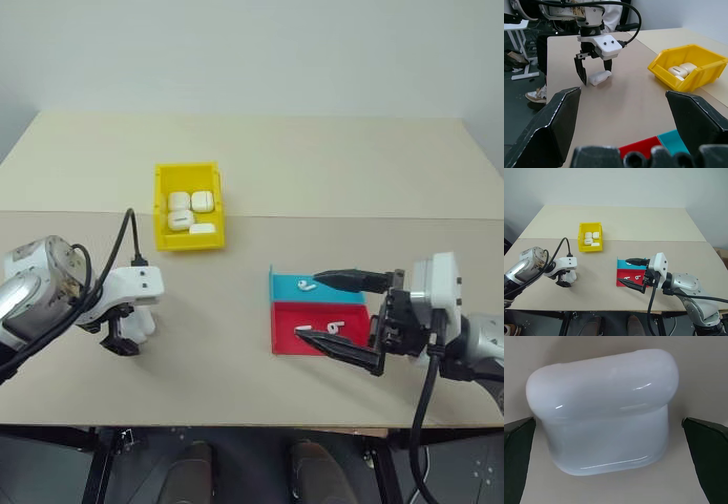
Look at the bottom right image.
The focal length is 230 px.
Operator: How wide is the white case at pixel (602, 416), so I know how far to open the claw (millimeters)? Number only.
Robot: 47
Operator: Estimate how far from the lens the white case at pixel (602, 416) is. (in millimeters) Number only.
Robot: 80
